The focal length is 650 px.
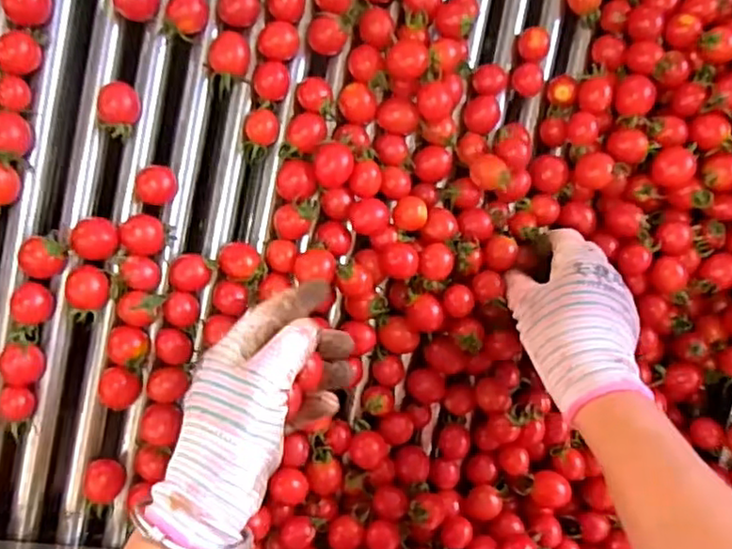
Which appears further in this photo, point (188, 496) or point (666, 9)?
point (666, 9)

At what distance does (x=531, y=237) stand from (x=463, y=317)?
84mm

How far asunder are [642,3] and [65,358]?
51.4 cm

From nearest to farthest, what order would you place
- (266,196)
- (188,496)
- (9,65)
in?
(188,496)
(9,65)
(266,196)

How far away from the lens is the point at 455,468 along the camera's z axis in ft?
1.70

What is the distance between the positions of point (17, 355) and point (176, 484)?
17.3 cm

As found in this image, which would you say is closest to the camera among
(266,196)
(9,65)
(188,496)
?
(188,496)

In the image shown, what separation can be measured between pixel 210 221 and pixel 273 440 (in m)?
0.19

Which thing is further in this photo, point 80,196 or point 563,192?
point 563,192

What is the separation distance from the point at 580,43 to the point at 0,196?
1.464 ft

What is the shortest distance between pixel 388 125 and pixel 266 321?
7.11 inches

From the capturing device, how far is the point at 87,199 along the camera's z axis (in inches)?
17.81

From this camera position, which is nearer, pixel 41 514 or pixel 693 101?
pixel 41 514

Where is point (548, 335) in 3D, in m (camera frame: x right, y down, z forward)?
(0.121, 0.041, 0.433)

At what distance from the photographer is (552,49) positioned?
20.66 inches

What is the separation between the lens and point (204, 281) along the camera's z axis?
456 mm

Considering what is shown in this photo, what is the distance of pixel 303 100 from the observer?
0.47 metres

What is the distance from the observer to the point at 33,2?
420mm

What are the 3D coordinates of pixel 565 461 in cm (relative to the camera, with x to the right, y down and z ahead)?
(16.3, 15.3, 52.6)

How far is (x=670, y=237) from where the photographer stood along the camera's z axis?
0.51 meters

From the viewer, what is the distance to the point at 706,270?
52.4 cm

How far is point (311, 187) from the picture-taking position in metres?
0.47

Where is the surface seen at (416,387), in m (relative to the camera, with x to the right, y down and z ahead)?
(0.039, 0.089, 0.507)
